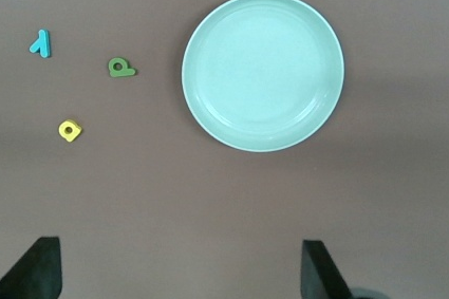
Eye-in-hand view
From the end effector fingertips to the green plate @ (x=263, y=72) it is 0.377m.
